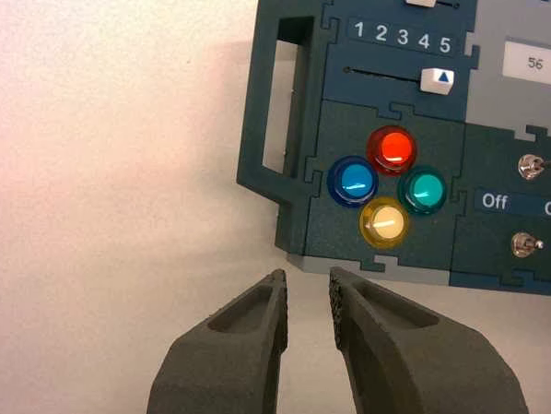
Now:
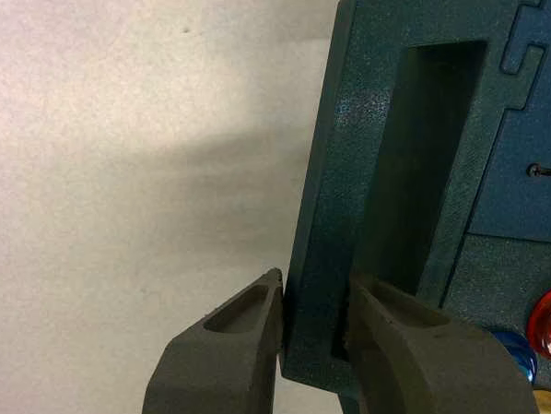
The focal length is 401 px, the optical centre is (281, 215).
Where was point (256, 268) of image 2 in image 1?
[228, 200]
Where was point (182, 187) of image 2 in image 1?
[183, 146]
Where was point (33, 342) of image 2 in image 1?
[77, 258]
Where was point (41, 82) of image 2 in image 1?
[110, 88]
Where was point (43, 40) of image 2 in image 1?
[115, 68]
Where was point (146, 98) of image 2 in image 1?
[165, 95]
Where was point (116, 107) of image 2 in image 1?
[149, 100]
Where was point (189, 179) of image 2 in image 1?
[187, 141]
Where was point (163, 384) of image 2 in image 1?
on the gripper
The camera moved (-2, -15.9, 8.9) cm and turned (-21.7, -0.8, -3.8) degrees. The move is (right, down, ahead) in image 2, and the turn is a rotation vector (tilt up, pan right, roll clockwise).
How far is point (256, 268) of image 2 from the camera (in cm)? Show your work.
Match in image 1: (228, 200)
Lens distortion: small
Without the rotation = (228, 200) rotated by (21.7, 0.8, 3.8) degrees = (236, 34)
Shift in y = 34 - 268 = -234 px
Pixels from centre = 34 - 215 = -181 px
Depth = (focal length · move down - pixels from centre · move ahead) / shift = (401 · (-15.9) - (-181) · 8.9) / (-234) = (-6375.9 - (-1610.9)) / (-234) = -4765 / (-234) = 20.4 cm
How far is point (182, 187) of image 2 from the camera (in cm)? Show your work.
Match in image 1: (183, 146)
Lens distortion: small
Without the rotation = (183, 146) rotated by (21.7, 0.8, 3.8) degrees = (185, -37)
Shift in y = -37 - 187 = -224 px
Pixels from centre = -37 - 215 = -252 px
Depth = (focal length · move down - pixels from centre · move ahead) / shift = (401 · (-15.9) - (-252) · 8.9) / (-224) = (-6375.9 - (-2242.8)) / (-224) = -4133.1 / (-224) = 18.5 cm
